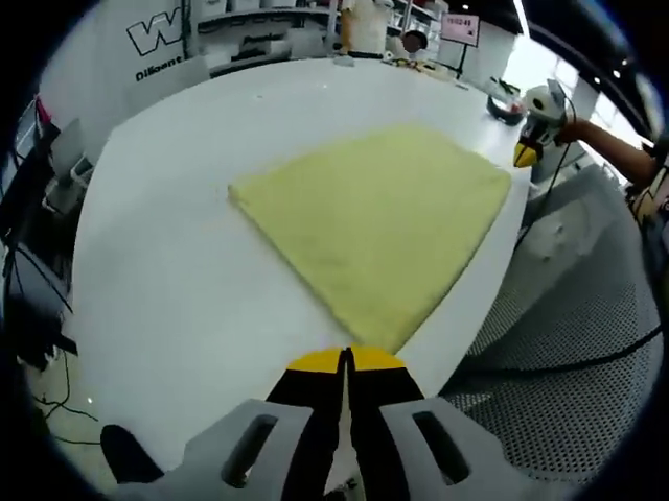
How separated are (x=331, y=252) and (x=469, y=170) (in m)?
0.273

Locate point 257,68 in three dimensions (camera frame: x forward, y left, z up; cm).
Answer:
(71.4, 37.9, 84.3)

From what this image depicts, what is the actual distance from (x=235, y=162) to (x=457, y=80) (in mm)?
1834

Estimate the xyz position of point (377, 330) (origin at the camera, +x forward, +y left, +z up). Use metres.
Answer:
(0.152, -0.028, -0.058)

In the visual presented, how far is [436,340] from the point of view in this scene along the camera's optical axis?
0.491 ft

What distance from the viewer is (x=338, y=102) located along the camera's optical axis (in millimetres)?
401

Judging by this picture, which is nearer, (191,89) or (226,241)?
(226,241)

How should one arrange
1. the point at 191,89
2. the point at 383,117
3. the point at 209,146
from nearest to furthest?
the point at 209,146 < the point at 383,117 < the point at 191,89

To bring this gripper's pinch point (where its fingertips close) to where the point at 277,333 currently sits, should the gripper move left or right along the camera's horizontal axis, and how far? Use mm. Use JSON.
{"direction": "left", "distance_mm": 42}

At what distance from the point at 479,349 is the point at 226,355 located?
0.199 metres

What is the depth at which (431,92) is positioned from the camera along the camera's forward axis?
614 millimetres

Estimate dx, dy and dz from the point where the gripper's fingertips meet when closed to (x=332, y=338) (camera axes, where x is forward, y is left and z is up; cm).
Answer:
(2.4, 0.2, -1.2)

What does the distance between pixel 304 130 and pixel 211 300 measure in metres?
0.278

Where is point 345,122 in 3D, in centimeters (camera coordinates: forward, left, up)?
(33.8, -1.0, 22.0)

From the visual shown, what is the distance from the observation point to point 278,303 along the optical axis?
0.159 metres

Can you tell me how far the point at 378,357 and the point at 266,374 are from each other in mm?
85

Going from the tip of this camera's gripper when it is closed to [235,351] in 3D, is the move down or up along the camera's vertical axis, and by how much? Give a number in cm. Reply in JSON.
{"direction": "down", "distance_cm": 2.2}

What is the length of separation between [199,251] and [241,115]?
1.059 ft

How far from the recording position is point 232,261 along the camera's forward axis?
175mm

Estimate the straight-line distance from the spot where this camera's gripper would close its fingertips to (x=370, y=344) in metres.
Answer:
0.037

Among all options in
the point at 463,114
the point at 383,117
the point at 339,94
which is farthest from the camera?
the point at 463,114

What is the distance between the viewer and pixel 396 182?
0.249m

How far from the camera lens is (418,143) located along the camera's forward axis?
1.046ft

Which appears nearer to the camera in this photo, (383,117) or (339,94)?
(383,117)

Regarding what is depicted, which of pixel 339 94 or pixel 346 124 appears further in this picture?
pixel 339 94

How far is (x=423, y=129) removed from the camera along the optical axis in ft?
1.183

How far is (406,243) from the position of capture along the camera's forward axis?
0.197 meters
